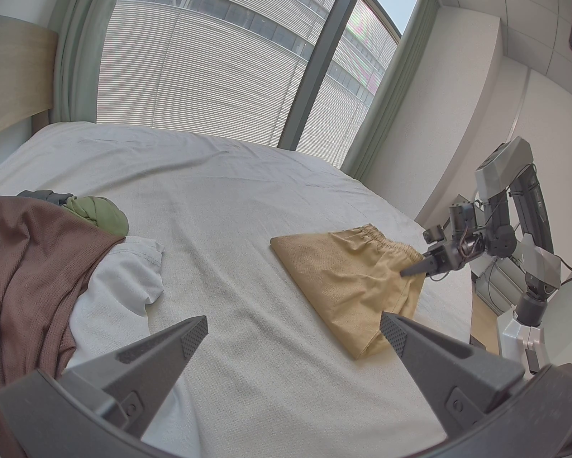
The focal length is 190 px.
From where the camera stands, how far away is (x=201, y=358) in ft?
0.552

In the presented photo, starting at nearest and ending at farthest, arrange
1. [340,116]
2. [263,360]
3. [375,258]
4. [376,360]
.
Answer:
[263,360]
[376,360]
[375,258]
[340,116]

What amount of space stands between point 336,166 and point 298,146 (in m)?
0.570

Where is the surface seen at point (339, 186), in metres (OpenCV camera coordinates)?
(0.288, -0.226, 0.954)

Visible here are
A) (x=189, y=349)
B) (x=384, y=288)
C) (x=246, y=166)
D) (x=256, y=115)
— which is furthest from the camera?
(x=256, y=115)

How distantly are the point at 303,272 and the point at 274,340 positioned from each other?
12.3 cm

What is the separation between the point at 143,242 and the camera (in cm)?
23.2

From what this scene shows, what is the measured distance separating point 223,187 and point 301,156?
97.3 centimetres

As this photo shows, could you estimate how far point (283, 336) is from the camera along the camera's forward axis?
0.225 m

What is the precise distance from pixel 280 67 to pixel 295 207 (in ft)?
3.946

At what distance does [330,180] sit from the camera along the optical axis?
3.305 ft

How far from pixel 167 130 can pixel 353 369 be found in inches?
46.30

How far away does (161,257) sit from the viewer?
0.239 meters

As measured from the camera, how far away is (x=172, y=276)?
235 millimetres

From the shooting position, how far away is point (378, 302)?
0.277 m

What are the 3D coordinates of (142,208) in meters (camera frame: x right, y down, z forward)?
(-0.282, -0.039, 0.309)

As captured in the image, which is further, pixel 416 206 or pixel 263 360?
pixel 416 206

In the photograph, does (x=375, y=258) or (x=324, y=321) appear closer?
(x=324, y=321)

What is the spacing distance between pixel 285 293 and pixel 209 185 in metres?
0.350

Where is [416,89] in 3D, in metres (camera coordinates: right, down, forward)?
(1.405, -1.498, 1.424)

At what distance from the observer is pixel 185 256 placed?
0.270 meters

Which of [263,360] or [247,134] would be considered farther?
[247,134]

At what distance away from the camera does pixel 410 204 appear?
173.0 cm
